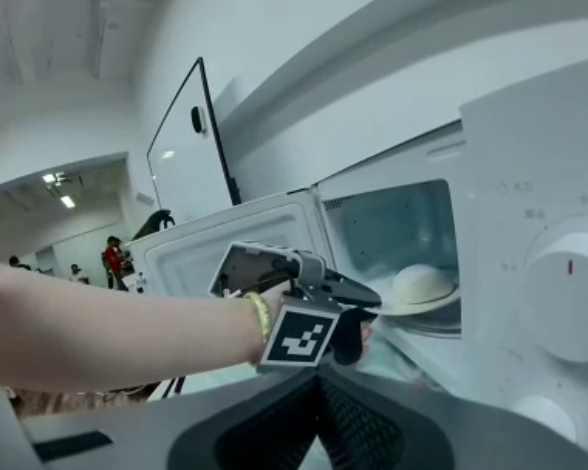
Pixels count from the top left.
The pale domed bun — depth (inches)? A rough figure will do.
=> Approximately 11 inches.
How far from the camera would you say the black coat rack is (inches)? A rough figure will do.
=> I can't see the black coat rack here.
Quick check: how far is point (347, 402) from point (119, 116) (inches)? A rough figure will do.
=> Approximately 137 inches.
